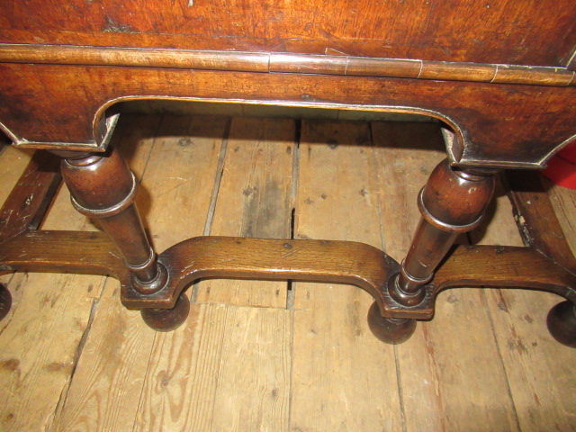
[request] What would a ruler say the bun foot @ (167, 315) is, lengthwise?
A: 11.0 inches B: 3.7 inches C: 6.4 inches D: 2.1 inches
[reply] B: 3.7 inches
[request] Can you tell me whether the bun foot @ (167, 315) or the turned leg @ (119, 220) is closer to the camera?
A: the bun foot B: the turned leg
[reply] B: the turned leg
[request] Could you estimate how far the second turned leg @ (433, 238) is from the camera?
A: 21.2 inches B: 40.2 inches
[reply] B: 40.2 inches
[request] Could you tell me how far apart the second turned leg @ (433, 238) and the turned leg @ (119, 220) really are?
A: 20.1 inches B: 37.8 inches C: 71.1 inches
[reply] A: 20.1 inches
